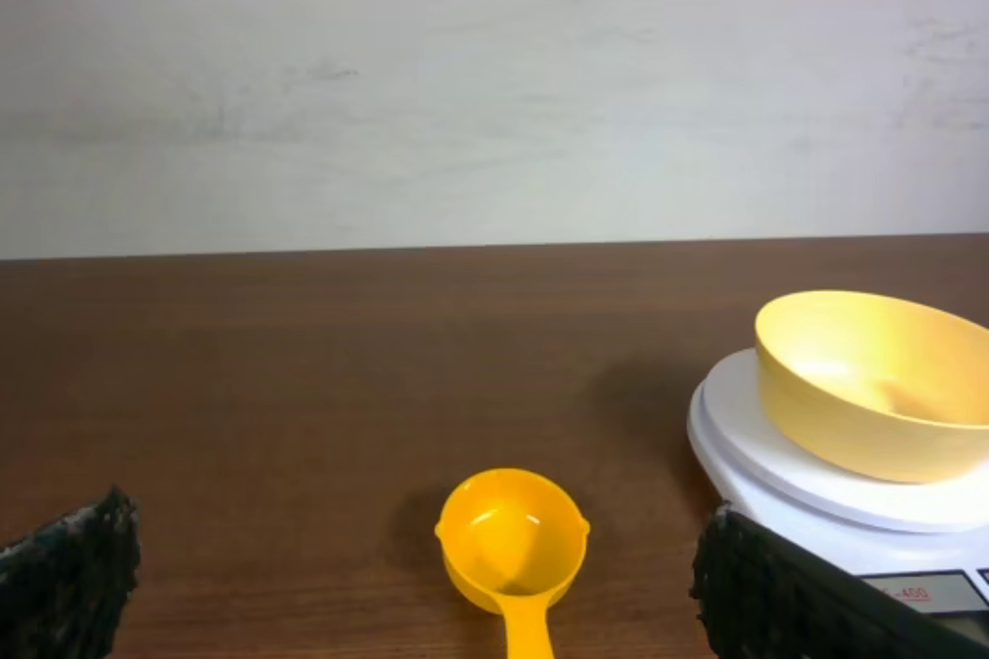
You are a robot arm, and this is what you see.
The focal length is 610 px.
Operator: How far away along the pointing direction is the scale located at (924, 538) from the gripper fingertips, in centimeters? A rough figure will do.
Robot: About 13 centimeters.
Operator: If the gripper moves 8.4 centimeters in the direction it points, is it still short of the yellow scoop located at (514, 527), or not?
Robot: Yes.
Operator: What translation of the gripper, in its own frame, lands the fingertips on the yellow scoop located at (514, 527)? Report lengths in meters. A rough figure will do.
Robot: 0.04 meters right / 0.14 meters down / 0.15 meters forward.
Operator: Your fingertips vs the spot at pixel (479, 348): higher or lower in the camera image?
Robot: Lower.
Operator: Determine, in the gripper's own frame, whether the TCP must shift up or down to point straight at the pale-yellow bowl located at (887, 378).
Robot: Down.
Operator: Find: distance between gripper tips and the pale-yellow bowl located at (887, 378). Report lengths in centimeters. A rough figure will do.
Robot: About 36 centimeters.
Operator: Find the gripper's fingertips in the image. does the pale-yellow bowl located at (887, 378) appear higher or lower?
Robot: Higher.
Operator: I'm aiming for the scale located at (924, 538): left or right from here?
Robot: Right.
